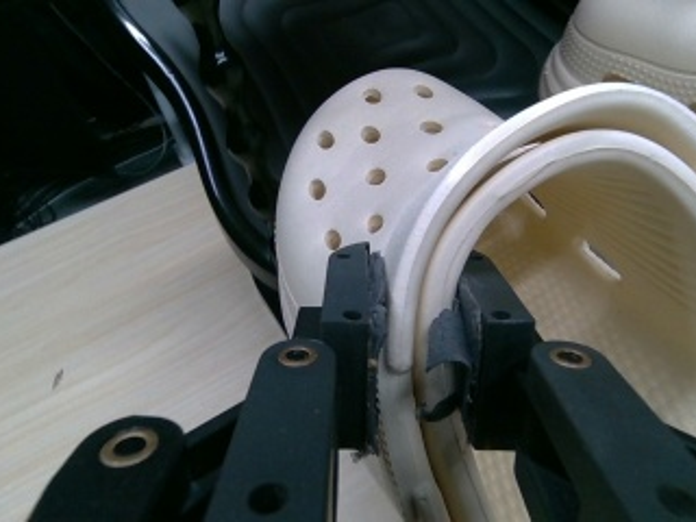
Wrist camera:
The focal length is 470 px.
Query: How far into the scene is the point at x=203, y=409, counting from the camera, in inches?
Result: 12.2 in
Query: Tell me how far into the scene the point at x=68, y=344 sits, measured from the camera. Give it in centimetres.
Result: 37.3 cm
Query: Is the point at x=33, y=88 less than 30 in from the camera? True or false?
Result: false
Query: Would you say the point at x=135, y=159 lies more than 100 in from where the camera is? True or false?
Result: false
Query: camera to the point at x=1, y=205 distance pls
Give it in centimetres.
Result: 161.9 cm
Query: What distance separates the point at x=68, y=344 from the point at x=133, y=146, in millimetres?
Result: 1722 mm
